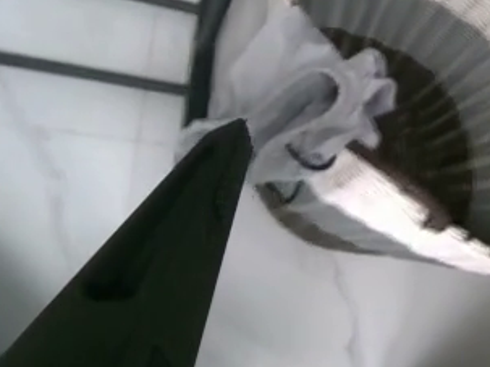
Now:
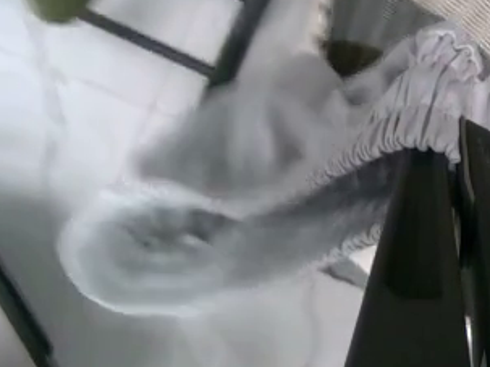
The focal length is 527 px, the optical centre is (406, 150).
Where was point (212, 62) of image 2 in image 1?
[185, 81]
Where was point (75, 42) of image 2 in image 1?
[44, 96]
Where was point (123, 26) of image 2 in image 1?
[81, 67]
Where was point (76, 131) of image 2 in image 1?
[72, 181]
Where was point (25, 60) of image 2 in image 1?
[0, 126]
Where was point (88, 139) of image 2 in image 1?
[85, 186]
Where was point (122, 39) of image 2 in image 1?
[89, 81]
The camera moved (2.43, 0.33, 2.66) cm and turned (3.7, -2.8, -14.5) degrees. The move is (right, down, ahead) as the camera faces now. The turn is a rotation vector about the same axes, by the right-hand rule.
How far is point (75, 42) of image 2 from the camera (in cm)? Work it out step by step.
Match in image 1: (44, 96)
Lens distortion: too large to triangulate
Depth by eye ≈ 75.1 cm
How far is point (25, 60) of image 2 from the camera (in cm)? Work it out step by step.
Match in image 1: (0, 126)
Lens distortion: too large to triangulate
Depth by eye ≈ 72.0 cm
